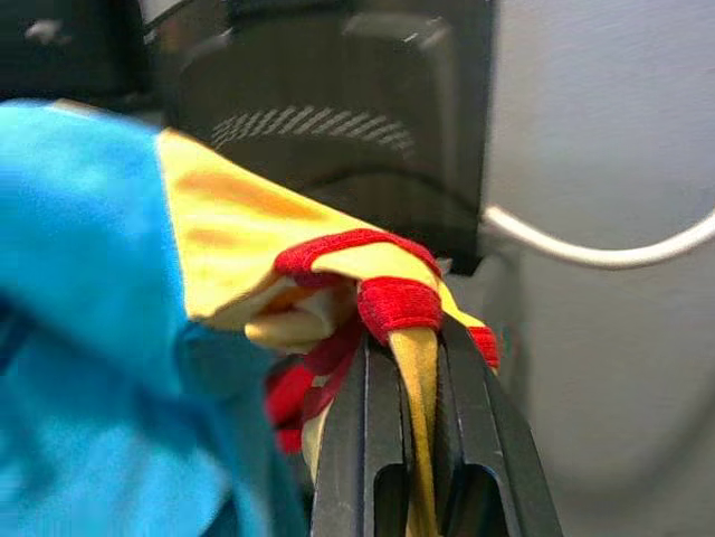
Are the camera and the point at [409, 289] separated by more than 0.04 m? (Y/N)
Y
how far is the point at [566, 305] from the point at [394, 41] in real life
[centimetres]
38.1 cm
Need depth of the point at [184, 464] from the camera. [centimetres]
13.2 cm
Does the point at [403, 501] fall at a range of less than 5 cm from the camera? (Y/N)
N
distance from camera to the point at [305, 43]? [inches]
18.2 in
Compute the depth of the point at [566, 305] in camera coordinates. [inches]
22.7 in
